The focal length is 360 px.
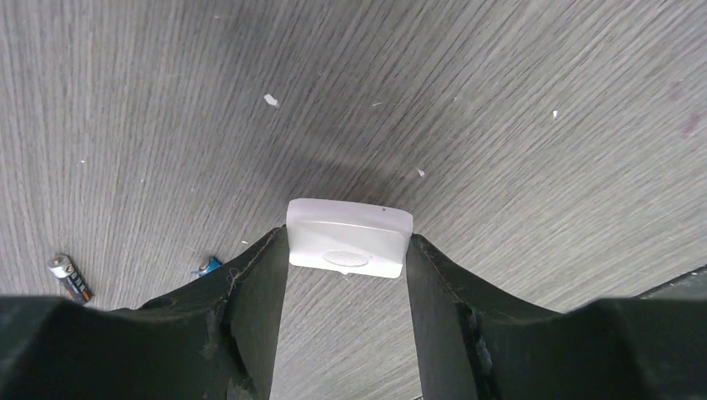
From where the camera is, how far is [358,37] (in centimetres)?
11.1

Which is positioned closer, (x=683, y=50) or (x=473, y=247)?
(x=683, y=50)

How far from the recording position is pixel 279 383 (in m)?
0.094

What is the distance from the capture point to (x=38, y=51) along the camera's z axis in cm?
12.6

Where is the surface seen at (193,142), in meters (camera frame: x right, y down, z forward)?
(-0.065, -0.024, 0.144)

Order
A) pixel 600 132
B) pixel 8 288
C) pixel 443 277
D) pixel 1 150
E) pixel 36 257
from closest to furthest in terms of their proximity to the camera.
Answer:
pixel 443 277, pixel 600 132, pixel 1 150, pixel 36 257, pixel 8 288

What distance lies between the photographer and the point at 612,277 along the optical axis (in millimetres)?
166

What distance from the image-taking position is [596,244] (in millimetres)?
155

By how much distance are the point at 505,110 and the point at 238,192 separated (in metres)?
0.112

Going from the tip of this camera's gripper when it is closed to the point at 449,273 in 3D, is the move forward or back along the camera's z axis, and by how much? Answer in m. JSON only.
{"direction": "back", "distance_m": 0.050}

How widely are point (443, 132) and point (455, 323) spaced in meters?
0.088

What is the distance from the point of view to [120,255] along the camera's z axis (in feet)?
0.656

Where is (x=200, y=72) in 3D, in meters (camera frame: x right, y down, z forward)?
(-0.054, -0.045, 0.124)

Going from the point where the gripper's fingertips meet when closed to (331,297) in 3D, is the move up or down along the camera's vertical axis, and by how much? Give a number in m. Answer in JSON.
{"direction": "down", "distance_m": 0.037}

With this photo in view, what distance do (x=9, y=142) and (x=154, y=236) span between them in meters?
0.070

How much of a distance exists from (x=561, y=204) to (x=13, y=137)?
0.231 meters

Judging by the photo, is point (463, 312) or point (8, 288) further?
point (8, 288)

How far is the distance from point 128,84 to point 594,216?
187mm

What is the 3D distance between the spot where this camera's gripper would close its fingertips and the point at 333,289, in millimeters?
57

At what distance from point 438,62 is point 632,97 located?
0.206 ft

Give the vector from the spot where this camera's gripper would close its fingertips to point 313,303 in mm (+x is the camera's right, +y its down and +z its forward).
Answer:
(-22, 43, 59)

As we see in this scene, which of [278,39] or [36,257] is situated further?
[36,257]

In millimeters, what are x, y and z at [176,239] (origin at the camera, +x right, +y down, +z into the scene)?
(-93, 20, 185)

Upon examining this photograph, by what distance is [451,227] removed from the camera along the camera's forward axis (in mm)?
158

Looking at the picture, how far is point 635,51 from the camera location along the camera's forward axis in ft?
0.343

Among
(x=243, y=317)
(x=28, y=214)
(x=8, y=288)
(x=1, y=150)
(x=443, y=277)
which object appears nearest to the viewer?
(x=243, y=317)

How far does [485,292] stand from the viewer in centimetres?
8.1
